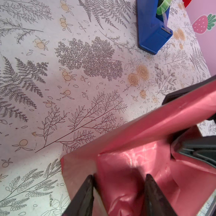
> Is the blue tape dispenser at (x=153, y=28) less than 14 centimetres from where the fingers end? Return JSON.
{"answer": false}
